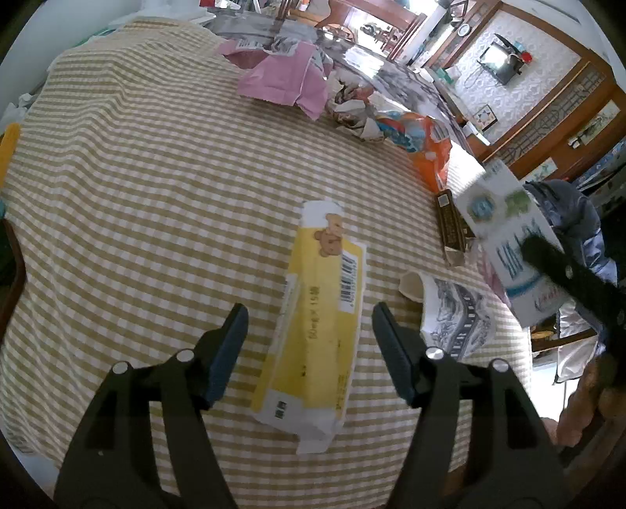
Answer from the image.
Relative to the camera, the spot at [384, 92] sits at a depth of 14.2in.
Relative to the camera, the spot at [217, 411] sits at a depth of 4.1in.
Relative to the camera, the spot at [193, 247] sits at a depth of 5.5in.
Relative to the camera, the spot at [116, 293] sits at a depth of 4.2in.
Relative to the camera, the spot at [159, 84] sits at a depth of 7.2in.
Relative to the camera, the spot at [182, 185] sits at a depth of 6.0in.
